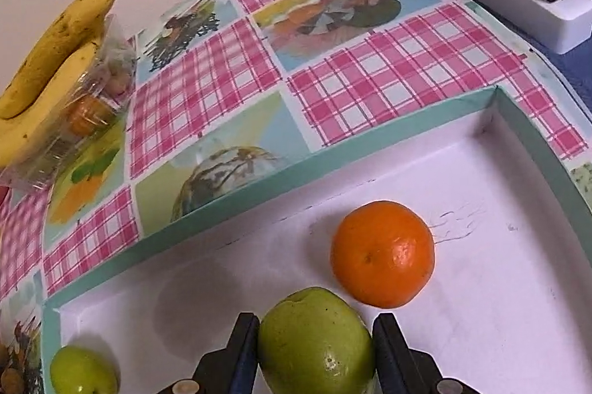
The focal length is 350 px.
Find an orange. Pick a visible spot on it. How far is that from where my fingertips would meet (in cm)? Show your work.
Where the fingertips would meet: pixel (315, 329), depth ≈ 12.9 cm
Orange: pixel (382, 251), depth ≈ 11.9 cm
Forward = object depth - fingertip depth = 11.9 - 12.9 = -1.0 cm
Right of the fingertips ≈ 2.3 cm
Down from the fingertips ≈ -3.0 cm
Total distance = √(forward² + right² + down²) = √((-1.0)² + 2.3² + (-3.0)²) = 3.9 cm
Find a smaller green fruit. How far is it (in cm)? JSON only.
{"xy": [80, 373], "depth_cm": 14.7}
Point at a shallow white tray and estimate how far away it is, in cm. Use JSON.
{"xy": [513, 315], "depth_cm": 12.2}
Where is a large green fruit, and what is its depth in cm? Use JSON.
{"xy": [315, 357], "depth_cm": 10.1}
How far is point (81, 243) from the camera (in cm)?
22.1
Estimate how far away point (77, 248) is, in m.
0.222
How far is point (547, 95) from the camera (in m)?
0.144
